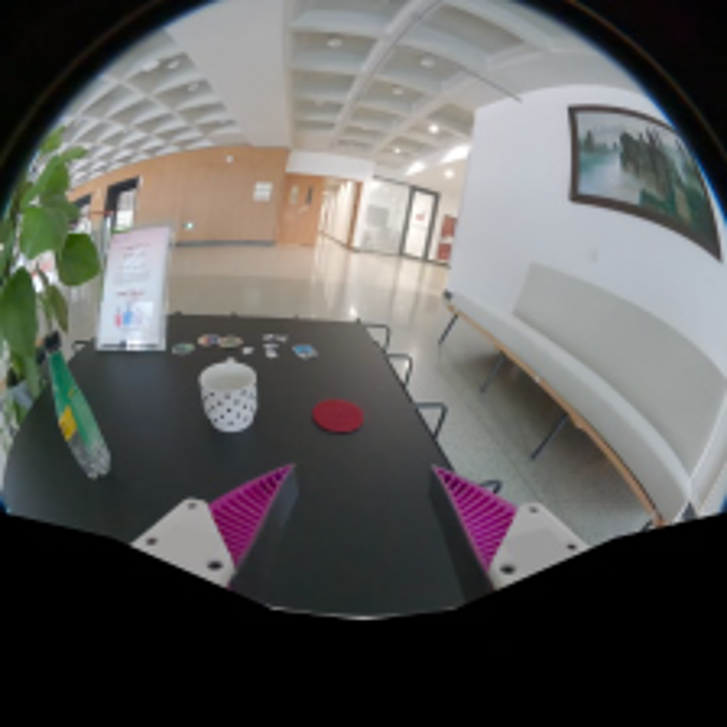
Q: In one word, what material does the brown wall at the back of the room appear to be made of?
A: Wood
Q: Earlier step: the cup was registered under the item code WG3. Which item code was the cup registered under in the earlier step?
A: Item code WG3
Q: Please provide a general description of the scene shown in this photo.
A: The photo shows a dark table in a spacious indoor lobby, with several items on it, including a cup, a round red mat, a bottle and a sign in a clear stand. A long padded bench stands against a white wall on the right beneath a framed picture, and green leaves are visible on the left.
Q: So how far away from us is the black table near (309, 504) in this picture? Round it. Reply in plain English.
A: Relative to the camera, the black table near (309, 504) sits at a depth of 32 cm.
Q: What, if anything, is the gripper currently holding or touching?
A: The gripper is not holding anything.
